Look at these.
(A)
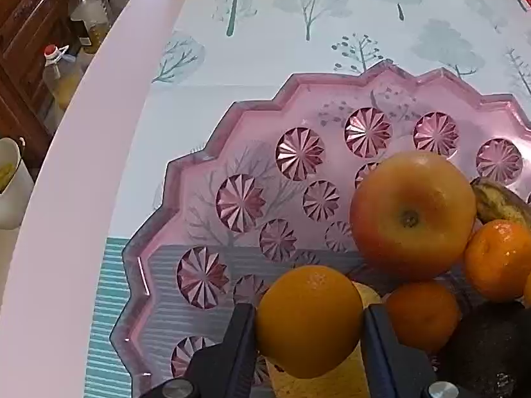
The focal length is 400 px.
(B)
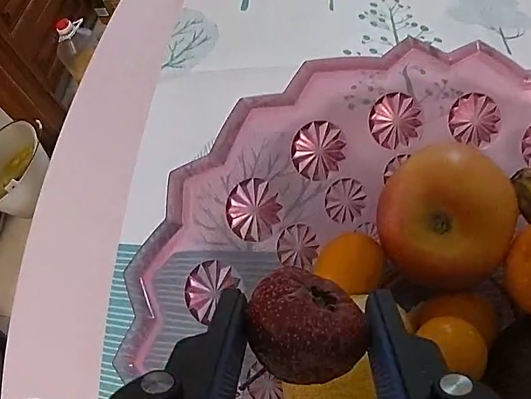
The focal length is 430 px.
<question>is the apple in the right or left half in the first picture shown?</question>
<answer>right</answer>
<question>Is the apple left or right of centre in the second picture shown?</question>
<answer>right</answer>
